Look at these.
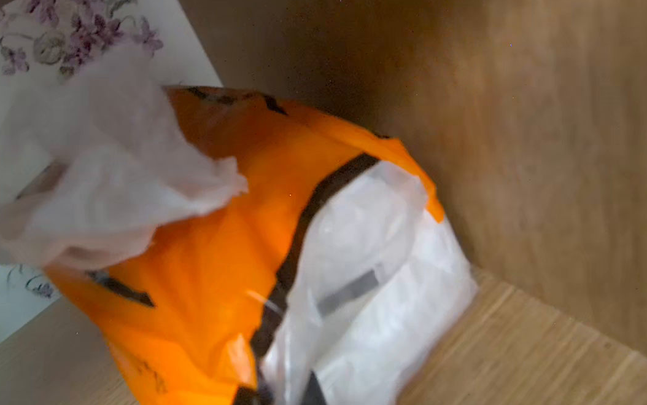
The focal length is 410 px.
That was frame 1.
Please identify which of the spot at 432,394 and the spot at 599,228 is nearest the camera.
the spot at 599,228
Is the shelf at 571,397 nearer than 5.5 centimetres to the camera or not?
no
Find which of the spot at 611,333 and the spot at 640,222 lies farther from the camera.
the spot at 611,333
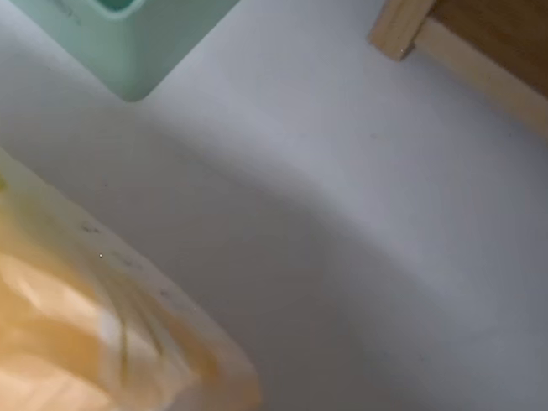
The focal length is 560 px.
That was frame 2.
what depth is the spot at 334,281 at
16.8 centimetres
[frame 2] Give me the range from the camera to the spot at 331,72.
18.7 centimetres
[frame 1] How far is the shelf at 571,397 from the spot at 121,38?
30.3 centimetres
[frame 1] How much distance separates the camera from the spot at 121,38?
27.5 centimetres
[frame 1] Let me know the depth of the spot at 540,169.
11.3 centimetres
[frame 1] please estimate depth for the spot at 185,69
29.9 centimetres
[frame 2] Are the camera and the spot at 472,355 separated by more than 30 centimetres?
no
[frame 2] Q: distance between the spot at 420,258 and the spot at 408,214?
1.2 centimetres
